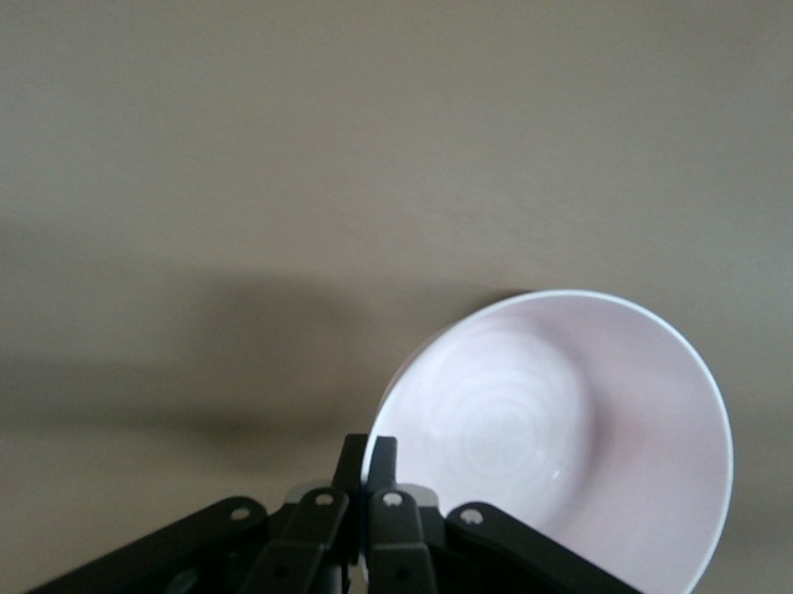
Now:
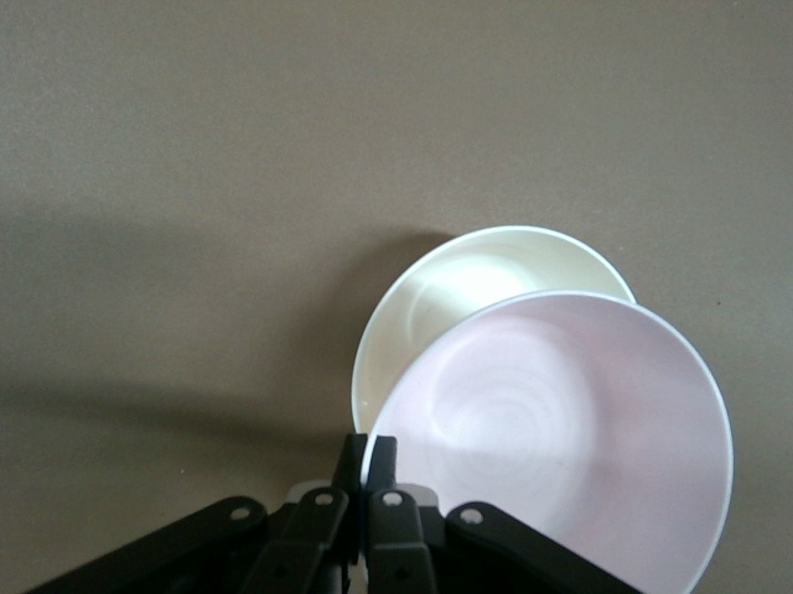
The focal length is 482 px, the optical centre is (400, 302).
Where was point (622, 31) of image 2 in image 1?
[629, 146]
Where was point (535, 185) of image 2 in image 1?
[582, 248]
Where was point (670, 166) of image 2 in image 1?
[662, 225]
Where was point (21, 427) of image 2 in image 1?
[298, 432]
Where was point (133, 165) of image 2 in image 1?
[354, 267]
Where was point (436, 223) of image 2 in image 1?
[525, 279]
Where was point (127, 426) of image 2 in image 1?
[355, 425]
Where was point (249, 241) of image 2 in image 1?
[420, 305]
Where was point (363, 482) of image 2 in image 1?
on the gripper
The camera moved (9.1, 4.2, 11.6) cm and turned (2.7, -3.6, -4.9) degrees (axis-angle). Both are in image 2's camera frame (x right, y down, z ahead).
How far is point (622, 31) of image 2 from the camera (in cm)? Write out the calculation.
Match in image 1: (629, 146)
Lens distortion: small
With the camera's turn undone = (629, 146) rotated by (-2.7, 3.6, 4.9) degrees = (676, 188)
Parallax in y = 188 − 31 = 157 px
Pixels from centre = 188 − 302 = -114 px
Depth = (focal length × move down − pixels from centre × move ahead) / parallax = (482 × 4.2 − (-114) × 11.6) / 157 = (2024.4 − (-1322.4)) / 157 = 3346.8 / 157 = 21.3 cm
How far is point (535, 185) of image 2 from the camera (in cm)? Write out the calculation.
Match in image 1: (582, 248)
Lens distortion: small
With the camera's turn undone = (582, 248) rotated by (-2.7, 3.6, 4.9) degrees = (620, 287)
Parallax in y = 287 − 185 = 102 px
Pixels from centre = 287 − 302 = -15 px
Depth = (focal length × move down − pixels from centre × move ahead) / parallax = (482 × 4.2 − (-15) × 11.6) / 102 = (2024.4 − (-174)) / 102 = 2198.4 / 102 = 21.6 cm
